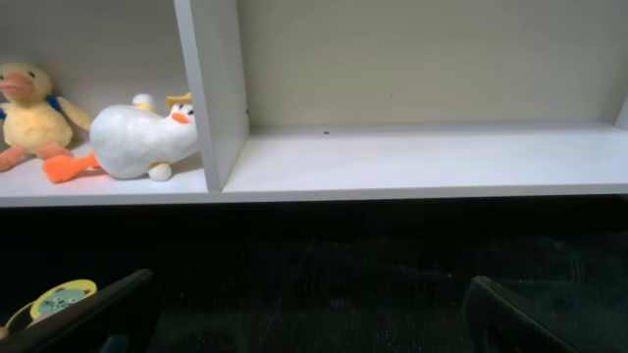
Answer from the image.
**In the wrist view, how should the gripper be shifted to sit in line with the small rattle drum (centimetres)? Format: JSON Count right and down as positive.**
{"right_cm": -23.4, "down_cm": 16.2}

**gripper pushed 20 cm where it points... still short of the small rattle drum? Format: JSON**
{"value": false}

**How far ahead along the tool axis is the white plush duck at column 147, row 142 from the TCP (centimetres)? Format: JSON**
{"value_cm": 22.3}

**Tell me if the white plush duck is further right than the fingers. Format: JSON**
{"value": false}

